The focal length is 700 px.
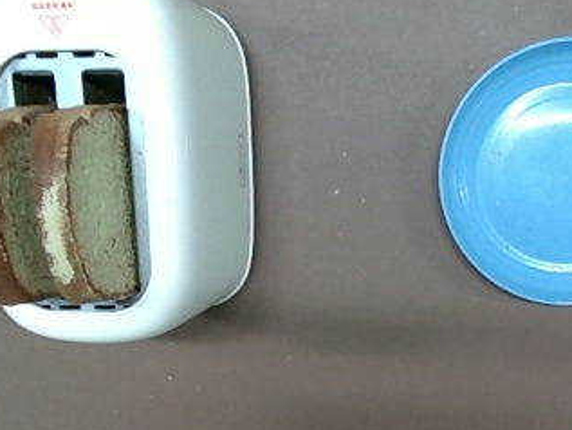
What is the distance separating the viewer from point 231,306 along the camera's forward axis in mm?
591

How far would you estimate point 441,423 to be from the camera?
22.18 inches

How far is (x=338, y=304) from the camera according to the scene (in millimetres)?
573

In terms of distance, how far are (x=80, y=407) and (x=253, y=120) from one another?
293 millimetres

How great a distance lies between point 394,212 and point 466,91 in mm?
108

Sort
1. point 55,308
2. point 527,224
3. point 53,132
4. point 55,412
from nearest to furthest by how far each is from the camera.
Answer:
1. point 53,132
2. point 55,308
3. point 527,224
4. point 55,412

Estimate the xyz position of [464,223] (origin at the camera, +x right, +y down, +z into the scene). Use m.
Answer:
(0.138, 0.006, 0.533)

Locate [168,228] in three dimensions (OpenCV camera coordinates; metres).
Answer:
(-0.068, 0.009, 0.428)

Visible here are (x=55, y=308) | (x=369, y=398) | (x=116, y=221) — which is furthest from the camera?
(x=369, y=398)

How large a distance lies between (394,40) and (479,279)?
19.7 cm

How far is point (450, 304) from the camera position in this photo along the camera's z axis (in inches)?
21.84

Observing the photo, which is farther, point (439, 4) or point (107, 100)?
point (439, 4)

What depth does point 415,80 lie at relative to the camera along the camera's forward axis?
54.8 centimetres

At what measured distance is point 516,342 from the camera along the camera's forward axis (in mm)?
546

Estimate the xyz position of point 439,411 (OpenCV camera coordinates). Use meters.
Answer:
(0.128, 0.164, 0.563)

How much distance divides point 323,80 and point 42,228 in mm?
270

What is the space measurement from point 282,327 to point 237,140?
0.16 m

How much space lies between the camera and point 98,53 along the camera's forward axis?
1.409 feet

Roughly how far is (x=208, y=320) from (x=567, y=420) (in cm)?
31.3

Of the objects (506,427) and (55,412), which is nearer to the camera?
(506,427)

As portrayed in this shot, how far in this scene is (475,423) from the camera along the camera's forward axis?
55.8cm

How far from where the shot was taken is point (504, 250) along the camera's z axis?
0.53 meters

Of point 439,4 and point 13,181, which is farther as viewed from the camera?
point 439,4
